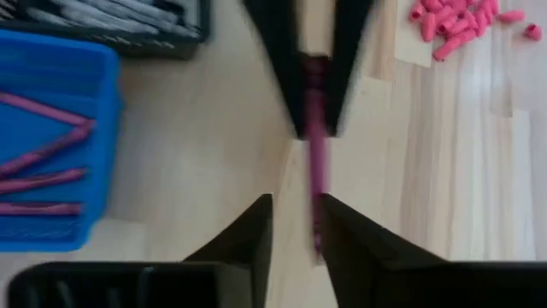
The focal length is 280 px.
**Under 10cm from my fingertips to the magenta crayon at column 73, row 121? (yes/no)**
no

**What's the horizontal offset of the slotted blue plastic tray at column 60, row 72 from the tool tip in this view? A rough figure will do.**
15cm left

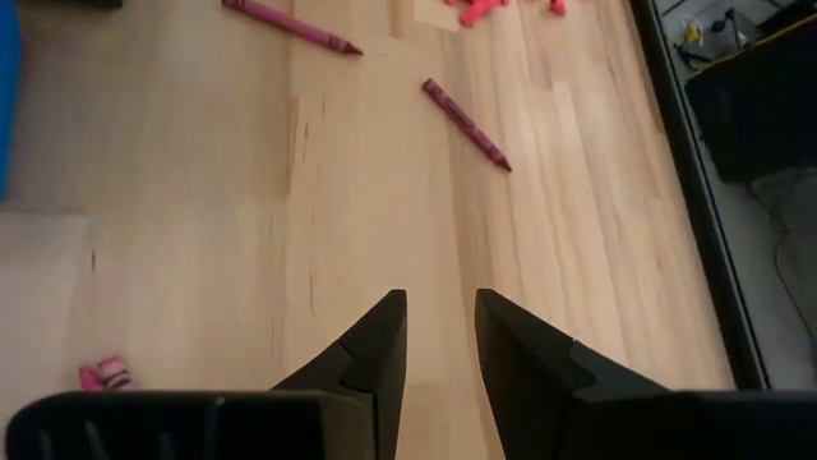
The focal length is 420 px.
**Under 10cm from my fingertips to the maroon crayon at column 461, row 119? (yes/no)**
no

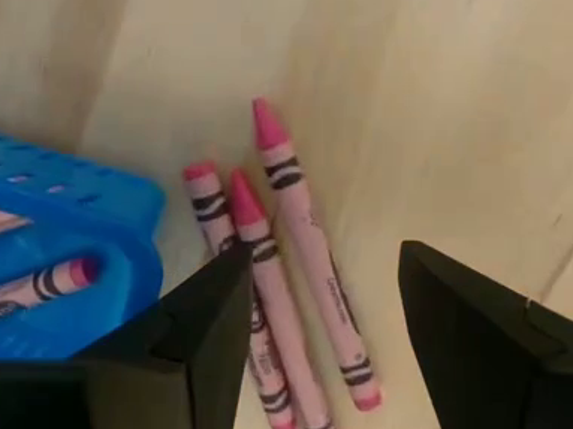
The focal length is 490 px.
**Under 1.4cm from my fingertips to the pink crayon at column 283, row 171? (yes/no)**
no

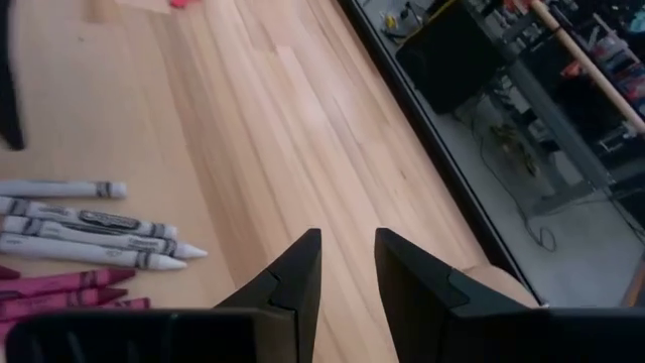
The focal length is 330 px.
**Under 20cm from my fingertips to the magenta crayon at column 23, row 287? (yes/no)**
yes

